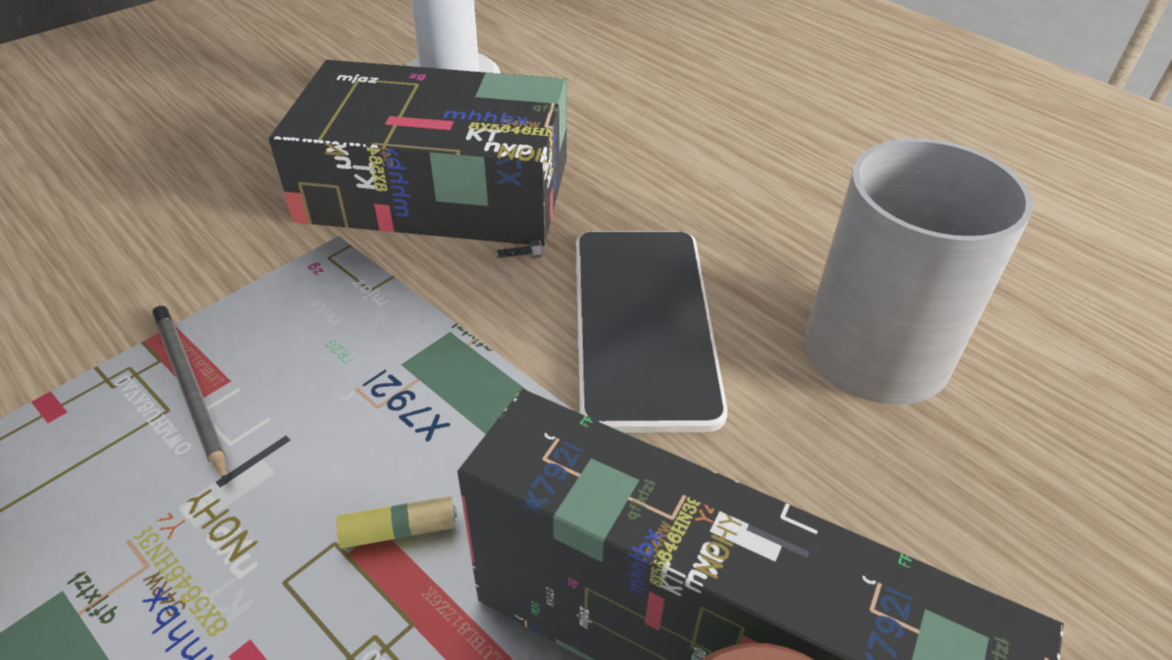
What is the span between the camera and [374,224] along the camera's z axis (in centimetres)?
51.3

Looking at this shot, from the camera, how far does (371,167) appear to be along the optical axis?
482 millimetres

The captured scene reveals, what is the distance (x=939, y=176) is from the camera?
0.411 meters

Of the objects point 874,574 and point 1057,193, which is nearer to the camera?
point 874,574

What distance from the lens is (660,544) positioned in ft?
0.848

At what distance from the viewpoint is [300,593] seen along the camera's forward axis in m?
0.346

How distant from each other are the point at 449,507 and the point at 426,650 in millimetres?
59

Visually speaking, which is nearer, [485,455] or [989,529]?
[485,455]

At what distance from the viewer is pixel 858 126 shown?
0.613 metres

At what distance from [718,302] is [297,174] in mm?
262

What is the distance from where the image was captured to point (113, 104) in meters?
0.618

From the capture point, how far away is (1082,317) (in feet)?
1.550

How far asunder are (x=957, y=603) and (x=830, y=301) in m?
0.194

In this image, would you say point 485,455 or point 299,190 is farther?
point 299,190

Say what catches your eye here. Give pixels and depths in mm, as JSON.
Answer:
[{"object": "pen", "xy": [190, 390], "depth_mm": 412}, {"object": "bolt", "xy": [522, 250], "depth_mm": 497}]

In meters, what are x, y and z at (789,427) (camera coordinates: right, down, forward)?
(0.102, 0.049, 0.413)

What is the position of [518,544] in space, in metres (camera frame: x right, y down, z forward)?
(-0.024, 0.075, 0.290)

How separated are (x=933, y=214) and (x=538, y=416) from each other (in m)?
0.254
